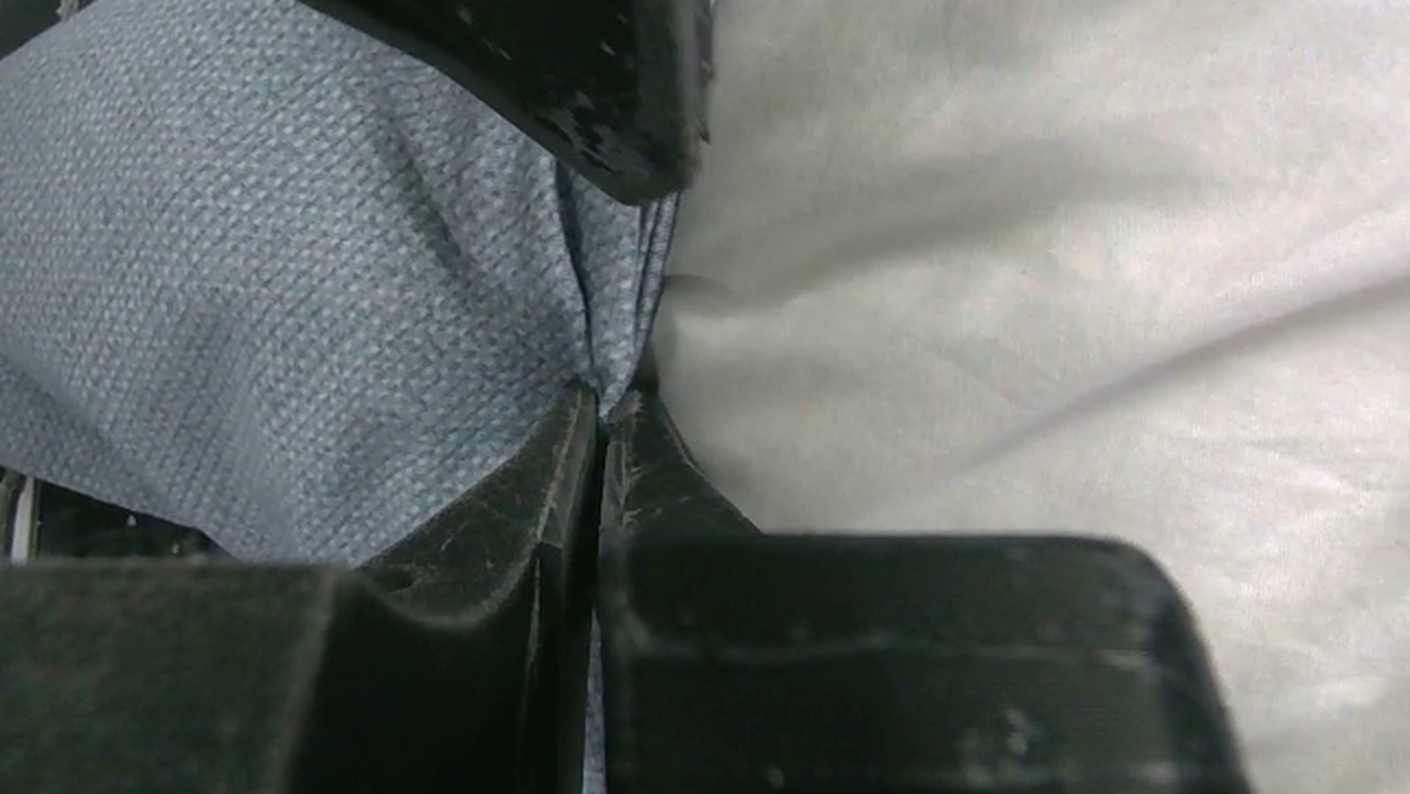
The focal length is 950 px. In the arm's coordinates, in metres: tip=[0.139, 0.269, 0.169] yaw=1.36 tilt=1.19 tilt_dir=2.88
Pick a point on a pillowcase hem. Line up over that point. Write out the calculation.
Pillowcase hem: at (612, 295)
Where the gripper would land: (612, 409)
Offset right in the picture ≈ -0.002 m
Offset up in the picture ≈ 0.013 m
Picture right, in the arm's axes = (cos(yaw), sin(yaw)) = (cos(1.36), sin(1.36)) = (0.209, 0.978)
Picture up, in the arm's axes = (-sin(yaw), cos(yaw)) = (-0.978, 0.209)
Move = offset right × picture right + offset up × picture up = -0.002 × (0.209, 0.978) + 0.013 × (-0.978, 0.209) = (-0.013, 0.001) m
New position = tip + move = (0.139, 0.269) + (-0.013, 0.001) = (0.126, 0.270) m
Distance to move = √((-0.013)² + 0.001²) = 0.013 m
Lined up before the move (within 0.02 m)? 0.013 < 0.02, so yes
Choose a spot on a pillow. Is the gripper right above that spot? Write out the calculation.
Pillow: at (1128, 209)
Where the gripper would land: (612, 409)
Offset right in the picture ≈ 0.053 m
Offset up in the picture ≈ 0.012 m
Picture right, in the arm's axes = (cos(yaw), sin(yaw)) = (cos(1.36), sin(1.36)) = (0.209, 0.978)
Picture up, in the arm's axes = (-sin(yaw), cos(yaw)) = (-0.978, 0.209)
Move = offset right × picture right + offset up × picture up = 0.053 × (0.209, 0.978) + 0.012 × (-0.978, 0.209) = (-0.001, 0.054) m
New position = tip + move = (0.139, 0.269) + (-0.001, 0.054) = (0.138, 0.323) m
Distance to move = √((-0.001)² + 0.054²) = 0.054 m
Lined up (within 0.02 m)? 0.054 ≥ 0.02, so no
